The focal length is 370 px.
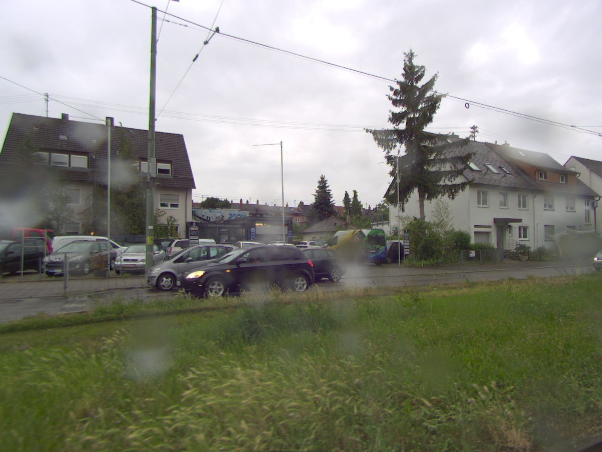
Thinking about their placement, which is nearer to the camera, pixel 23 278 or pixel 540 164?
pixel 23 278

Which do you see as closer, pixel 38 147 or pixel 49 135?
pixel 38 147

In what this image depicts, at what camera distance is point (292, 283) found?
37.4 ft

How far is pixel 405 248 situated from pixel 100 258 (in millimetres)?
18269

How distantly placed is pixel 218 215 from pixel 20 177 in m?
22.7

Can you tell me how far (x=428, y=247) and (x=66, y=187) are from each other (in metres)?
30.8

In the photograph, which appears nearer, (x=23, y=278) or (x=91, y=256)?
(x=23, y=278)

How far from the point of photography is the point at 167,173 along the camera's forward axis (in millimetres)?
36858

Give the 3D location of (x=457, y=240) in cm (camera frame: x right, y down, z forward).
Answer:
(1271, 113, 3048)

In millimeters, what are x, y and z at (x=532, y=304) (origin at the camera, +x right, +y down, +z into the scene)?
(4153, 1351, 6759)

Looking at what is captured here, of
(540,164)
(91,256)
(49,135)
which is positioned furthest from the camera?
(540,164)

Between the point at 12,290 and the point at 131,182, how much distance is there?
901 inches

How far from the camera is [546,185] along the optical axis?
3756cm

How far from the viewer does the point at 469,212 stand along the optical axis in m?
32.0

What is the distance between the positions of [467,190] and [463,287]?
77.3 feet

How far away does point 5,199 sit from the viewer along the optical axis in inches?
1016

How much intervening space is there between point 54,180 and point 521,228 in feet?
138

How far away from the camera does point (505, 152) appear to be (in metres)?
40.7

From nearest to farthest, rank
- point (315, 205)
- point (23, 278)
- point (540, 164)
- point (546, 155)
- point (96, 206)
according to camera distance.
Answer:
point (23, 278) → point (96, 206) → point (540, 164) → point (546, 155) → point (315, 205)

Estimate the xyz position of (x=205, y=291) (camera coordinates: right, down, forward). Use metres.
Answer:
(-2.23, 1.48, 8.60)

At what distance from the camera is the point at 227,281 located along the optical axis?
10270 millimetres

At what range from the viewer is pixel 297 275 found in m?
11.6

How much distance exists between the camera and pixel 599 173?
4842 centimetres
